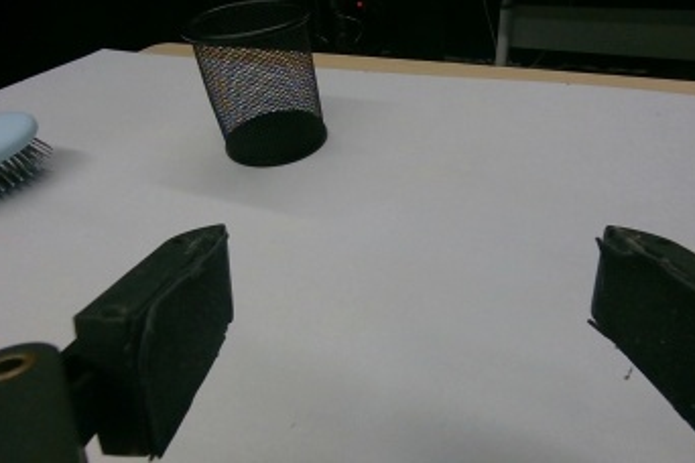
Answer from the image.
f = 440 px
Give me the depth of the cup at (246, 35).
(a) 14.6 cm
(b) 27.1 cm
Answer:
(b) 27.1 cm
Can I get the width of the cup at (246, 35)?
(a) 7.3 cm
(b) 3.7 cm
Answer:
(a) 7.3 cm
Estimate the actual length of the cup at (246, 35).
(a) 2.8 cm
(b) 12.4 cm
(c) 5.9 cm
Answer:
(b) 12.4 cm
